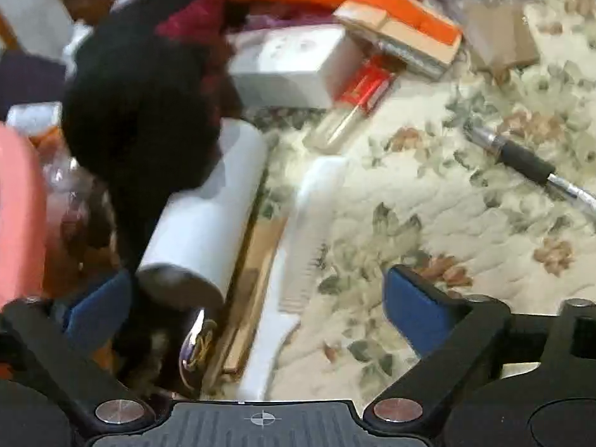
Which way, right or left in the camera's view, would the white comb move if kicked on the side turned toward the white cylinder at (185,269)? right
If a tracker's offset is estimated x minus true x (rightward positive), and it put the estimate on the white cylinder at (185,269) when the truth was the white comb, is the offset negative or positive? negative
